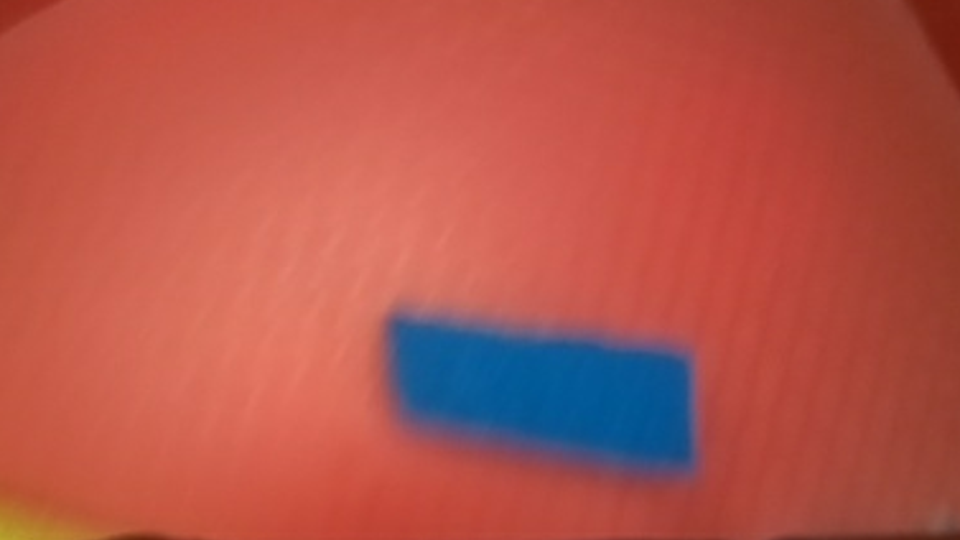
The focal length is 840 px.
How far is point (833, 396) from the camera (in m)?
0.21
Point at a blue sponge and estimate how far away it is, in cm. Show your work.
Location: (589, 401)
Opposite edges: (394, 376), (692, 415)
Size in the image = sqrt((692 - 394)^2 + (415 - 376)^2) = 301 px
Physical size ≈ 6.7 cm
Depth = focal length * physical size / size in the image = 840 * 6.7 / 301 = 18.7 cm
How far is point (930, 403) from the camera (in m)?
0.21
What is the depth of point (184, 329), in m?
0.20
